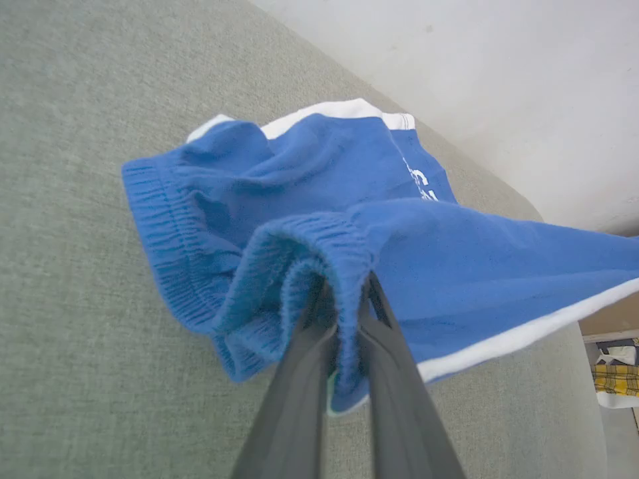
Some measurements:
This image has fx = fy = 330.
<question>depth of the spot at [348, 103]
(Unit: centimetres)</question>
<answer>27</answer>
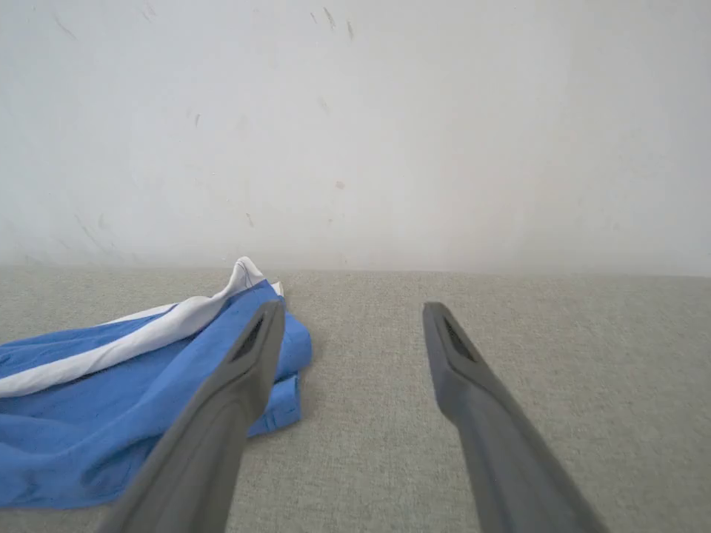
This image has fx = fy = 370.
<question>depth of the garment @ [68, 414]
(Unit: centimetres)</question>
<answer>22</answer>
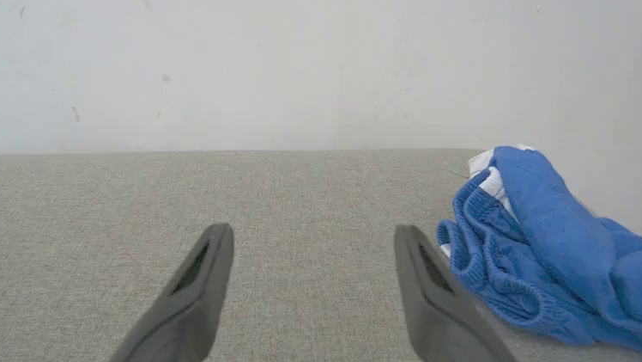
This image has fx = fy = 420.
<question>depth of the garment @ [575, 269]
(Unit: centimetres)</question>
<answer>24</answer>
